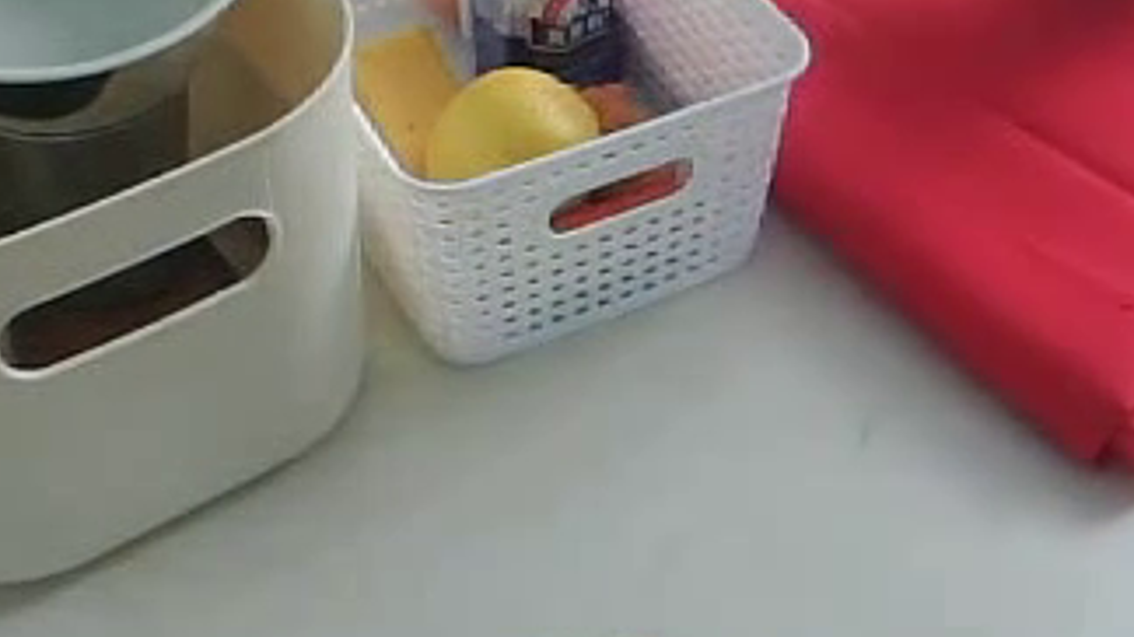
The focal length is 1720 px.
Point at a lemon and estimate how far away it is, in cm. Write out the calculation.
Position in the image: (505, 120)
Edges: (429, 143), (579, 93)
Span in pixels = sqrt((579 - 429)^2 + (143 - 93)^2) = 158 px
Actual span: about 5.4 cm
Depth = focal length * actual span / span in pixels = 1720 * 5.4 / 158 = 58.8 cm
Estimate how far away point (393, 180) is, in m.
0.522
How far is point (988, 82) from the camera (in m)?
0.679
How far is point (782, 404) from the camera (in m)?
0.566
